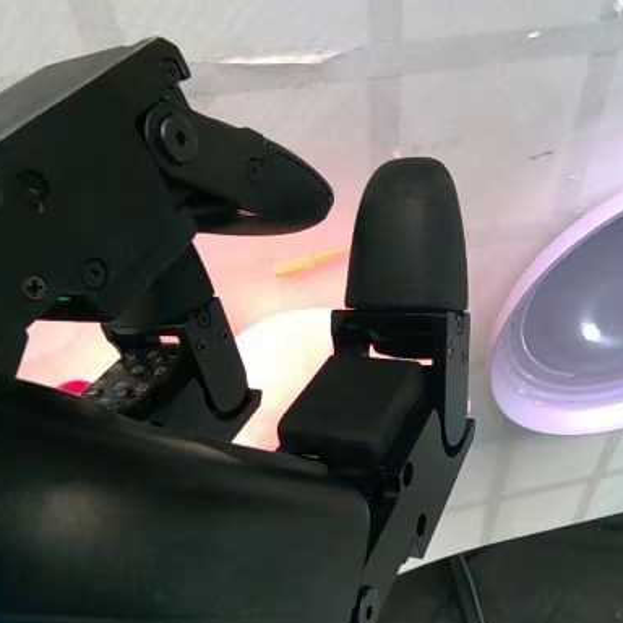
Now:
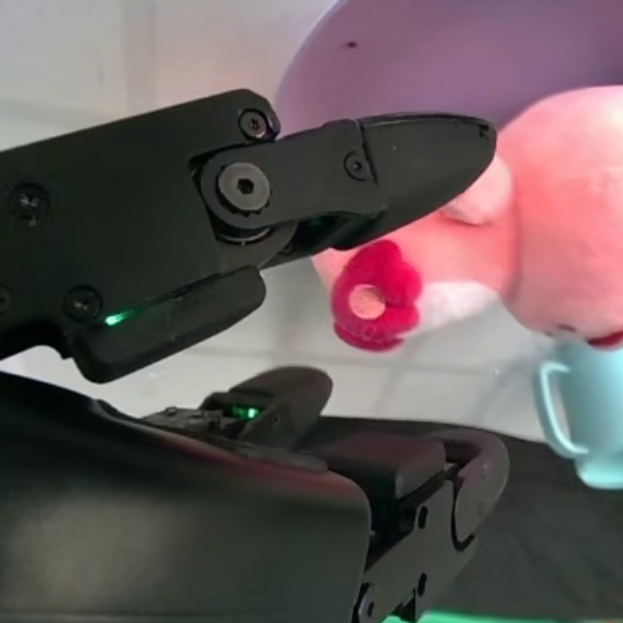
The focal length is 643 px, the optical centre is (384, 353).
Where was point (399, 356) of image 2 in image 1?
[594, 469]
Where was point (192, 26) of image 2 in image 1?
hidden
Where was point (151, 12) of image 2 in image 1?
hidden
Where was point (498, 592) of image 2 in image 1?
out of view
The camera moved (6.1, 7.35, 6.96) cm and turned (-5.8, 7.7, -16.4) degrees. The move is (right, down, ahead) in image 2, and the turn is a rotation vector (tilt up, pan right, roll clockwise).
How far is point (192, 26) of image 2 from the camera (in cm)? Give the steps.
Same point in image 1: hidden, so can't triangulate
Estimated depth ≈ 25.1 cm
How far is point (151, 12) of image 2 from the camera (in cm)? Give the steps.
Same point in image 1: hidden, so can't triangulate
Estimated depth ≈ 24.4 cm
